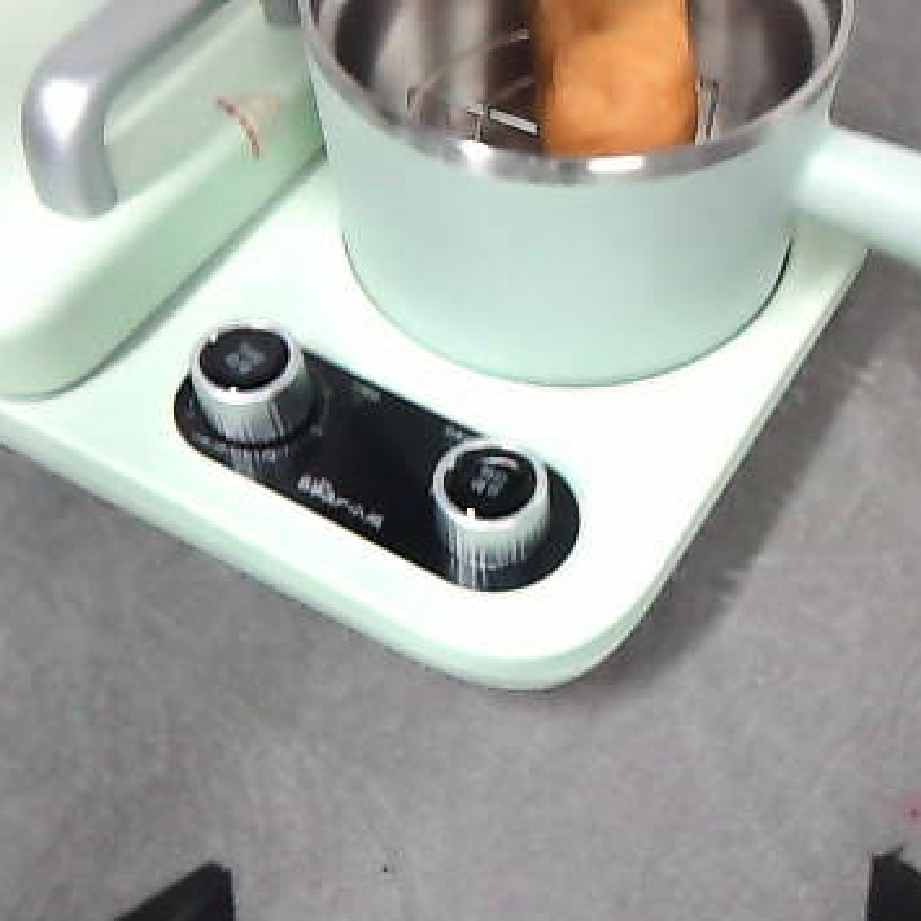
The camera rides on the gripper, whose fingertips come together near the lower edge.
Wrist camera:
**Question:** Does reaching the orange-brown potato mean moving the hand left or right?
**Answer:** Looks like right.

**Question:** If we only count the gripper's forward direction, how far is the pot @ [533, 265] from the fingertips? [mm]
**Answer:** The pot is 238 mm ahead.

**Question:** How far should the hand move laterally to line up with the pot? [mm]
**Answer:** 5 mm left or so.

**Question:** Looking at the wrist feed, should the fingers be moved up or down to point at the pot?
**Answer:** I'd say up.

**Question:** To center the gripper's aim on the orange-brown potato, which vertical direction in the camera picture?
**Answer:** I'd say up.

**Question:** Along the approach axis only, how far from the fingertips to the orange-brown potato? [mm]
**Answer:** The orange-brown potato is 261 mm ahead.

